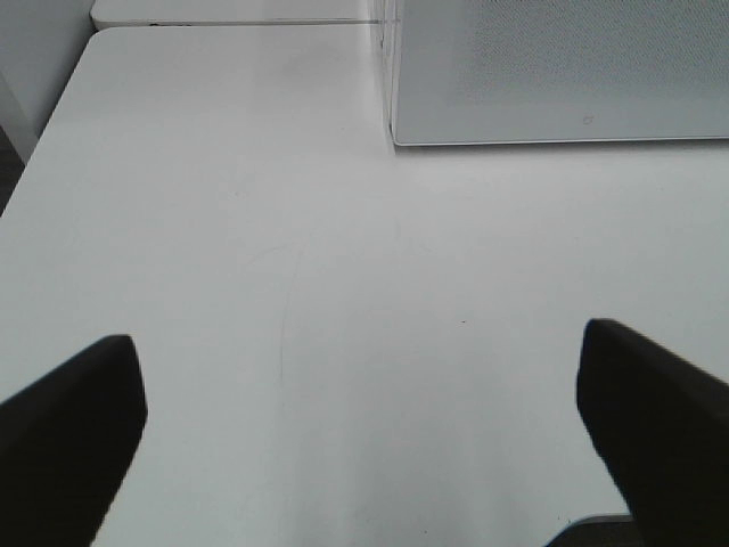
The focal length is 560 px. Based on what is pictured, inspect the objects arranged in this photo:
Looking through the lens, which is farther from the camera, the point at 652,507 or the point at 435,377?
the point at 435,377

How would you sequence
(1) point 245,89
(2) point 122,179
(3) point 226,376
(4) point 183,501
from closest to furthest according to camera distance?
(4) point 183,501, (3) point 226,376, (2) point 122,179, (1) point 245,89

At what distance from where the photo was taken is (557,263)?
0.457m

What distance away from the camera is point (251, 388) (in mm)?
386

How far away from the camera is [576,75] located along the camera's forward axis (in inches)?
18.96

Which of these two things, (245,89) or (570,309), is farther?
(245,89)

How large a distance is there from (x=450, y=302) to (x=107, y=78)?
1.500ft

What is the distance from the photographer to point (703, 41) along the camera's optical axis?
463 millimetres

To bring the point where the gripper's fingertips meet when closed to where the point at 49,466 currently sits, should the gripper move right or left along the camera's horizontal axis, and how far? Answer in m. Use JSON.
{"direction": "left", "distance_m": 0.048}

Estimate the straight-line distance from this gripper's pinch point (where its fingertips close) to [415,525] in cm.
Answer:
24.9

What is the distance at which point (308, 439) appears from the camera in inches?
14.29

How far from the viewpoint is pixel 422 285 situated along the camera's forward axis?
0.442 metres

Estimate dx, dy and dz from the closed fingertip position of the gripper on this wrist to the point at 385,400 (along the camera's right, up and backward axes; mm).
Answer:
(16, -71, -259)

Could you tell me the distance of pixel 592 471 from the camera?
1.155 feet

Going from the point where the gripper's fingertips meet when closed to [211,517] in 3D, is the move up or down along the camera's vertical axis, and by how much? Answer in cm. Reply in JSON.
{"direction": "down", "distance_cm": 12.6}

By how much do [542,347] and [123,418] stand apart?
0.347 metres

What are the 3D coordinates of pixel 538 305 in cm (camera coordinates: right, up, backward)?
(13.4, -4.4, -43.0)

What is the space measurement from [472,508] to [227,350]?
0.194 meters

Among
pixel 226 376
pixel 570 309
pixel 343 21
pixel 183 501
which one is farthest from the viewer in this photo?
pixel 343 21

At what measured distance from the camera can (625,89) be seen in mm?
495

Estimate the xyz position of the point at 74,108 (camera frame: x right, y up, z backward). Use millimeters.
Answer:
(-297, 144, -586)

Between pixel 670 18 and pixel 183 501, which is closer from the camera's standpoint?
pixel 183 501

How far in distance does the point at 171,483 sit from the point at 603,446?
30.1 cm

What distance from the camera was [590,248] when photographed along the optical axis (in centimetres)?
46.6

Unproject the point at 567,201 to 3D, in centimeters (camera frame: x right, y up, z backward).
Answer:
(18.3, 4.2, -50.2)

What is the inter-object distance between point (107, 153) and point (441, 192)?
1.050 feet

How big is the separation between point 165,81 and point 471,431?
0.486 m
